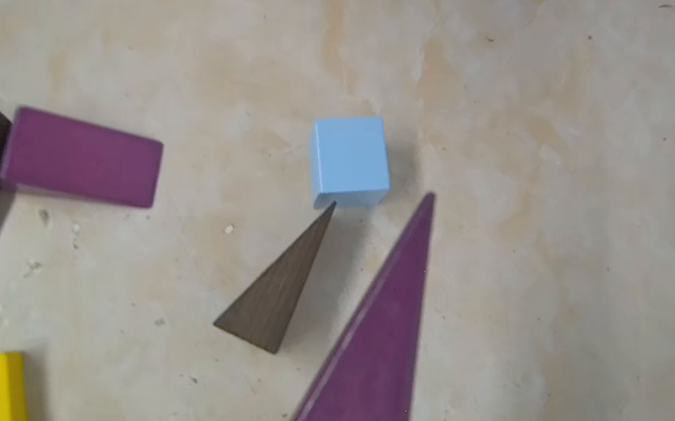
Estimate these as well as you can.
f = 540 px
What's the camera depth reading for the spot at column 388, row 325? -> 8.5 centimetres
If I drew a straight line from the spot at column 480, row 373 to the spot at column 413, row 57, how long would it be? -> 14.3 centimetres
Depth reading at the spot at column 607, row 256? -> 26.6 centimetres
